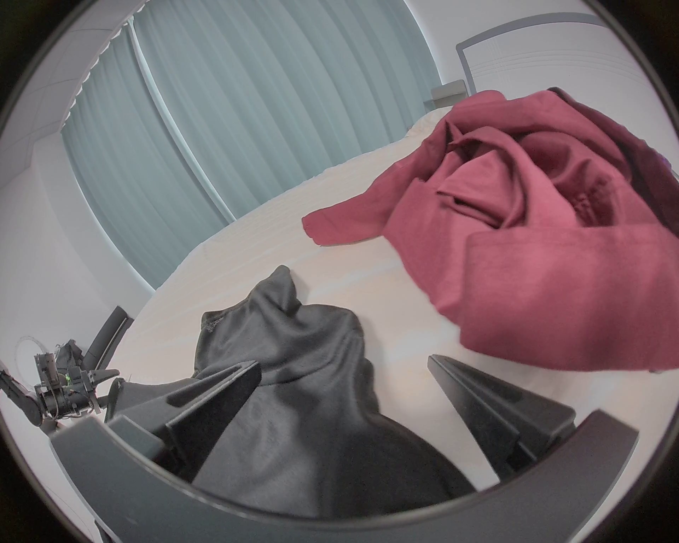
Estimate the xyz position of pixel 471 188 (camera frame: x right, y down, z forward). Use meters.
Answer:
(0.073, -0.046, 0.082)

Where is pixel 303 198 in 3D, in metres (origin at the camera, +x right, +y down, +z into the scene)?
(-0.108, -0.224, 0.534)

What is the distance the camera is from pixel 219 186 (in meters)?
1.14

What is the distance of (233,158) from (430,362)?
1492 millimetres

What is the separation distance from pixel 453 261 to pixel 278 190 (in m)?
1.37

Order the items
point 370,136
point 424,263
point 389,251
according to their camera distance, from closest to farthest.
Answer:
point 424,263 < point 389,251 < point 370,136

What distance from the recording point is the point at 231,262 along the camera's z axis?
0.38m

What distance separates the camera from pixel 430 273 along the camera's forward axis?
0.09 m

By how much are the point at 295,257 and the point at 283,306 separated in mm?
110

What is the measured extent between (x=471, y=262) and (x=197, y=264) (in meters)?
0.80

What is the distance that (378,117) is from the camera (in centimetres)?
97.6

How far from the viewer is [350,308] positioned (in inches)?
5.48

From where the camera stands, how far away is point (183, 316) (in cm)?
28.7

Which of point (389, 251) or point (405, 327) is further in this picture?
point (389, 251)

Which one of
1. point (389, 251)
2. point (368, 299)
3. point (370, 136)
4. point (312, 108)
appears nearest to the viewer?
point (368, 299)

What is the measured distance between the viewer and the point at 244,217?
0.88 m

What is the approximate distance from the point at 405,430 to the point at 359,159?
33.49 inches

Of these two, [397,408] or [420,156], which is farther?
[420,156]

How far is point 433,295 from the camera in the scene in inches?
3.48

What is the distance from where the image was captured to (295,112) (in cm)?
91.5

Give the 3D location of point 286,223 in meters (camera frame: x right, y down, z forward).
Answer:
(-0.120, -0.111, 0.403)

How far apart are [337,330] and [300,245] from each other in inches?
7.22
